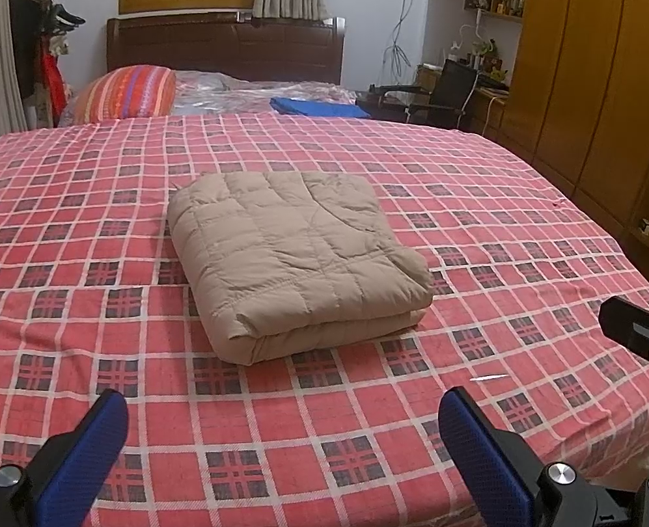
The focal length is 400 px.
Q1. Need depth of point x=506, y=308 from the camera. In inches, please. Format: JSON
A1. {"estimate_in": 12.2}

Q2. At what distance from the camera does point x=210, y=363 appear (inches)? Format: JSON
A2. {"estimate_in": 9.2}

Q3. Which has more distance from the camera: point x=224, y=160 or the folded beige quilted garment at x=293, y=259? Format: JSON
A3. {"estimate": "point x=224, y=160"}

